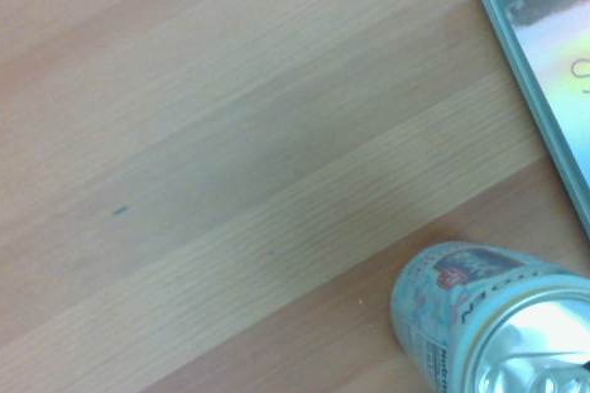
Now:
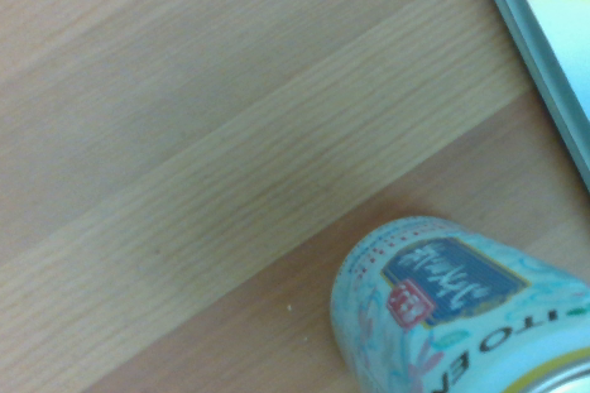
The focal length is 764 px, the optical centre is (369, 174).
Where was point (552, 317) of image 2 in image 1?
[534, 275]
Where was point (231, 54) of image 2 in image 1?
[333, 118]
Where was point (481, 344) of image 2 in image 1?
[493, 287]
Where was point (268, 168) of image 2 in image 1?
[352, 200]
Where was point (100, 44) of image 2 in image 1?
[245, 107]
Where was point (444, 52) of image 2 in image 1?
[483, 125]
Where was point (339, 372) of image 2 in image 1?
[393, 353]
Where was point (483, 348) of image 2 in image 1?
[494, 288]
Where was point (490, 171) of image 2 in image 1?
[513, 213]
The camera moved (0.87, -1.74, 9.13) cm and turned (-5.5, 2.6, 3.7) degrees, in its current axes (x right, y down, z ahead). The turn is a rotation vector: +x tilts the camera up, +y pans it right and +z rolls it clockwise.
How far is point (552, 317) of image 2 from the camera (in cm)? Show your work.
In image 1: (534, 275)
Lens distortion: small
With the camera's turn undone = (534, 275) rotated by (5.5, -2.6, -3.7) degrees = (501, 191)
Parallax in y = 191 - 317 = -126 px
Pixels from centre = 191 - 174 = 17 px
Depth = (focal length × move down - pixels from centre × move ahead) / parallax = (764 × (-1.74) - 17 × 9.13) / (-126) = (-1329.36 - 155.21) / (-126) = -1484.57 / (-126) = 11.8 cm
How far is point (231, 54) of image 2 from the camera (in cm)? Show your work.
In image 1: (333, 118)
Lens distortion: small
With the camera's turn undone = (333, 118) rotated by (5.5, -2.6, -3.7) degrees = (292, 47)
Parallax in x = 292 - 231 = 61 px
Pixels from centre = 292 - 369 = -77 px
Depth = (focal length × move right - pixels from centre × move ahead) / parallax = (764 × 0.87 - (-77) × 9.13) / 61 = (664.68 - (-703.01)) / 61 = 1367.69 / 61 = 22.4 cm
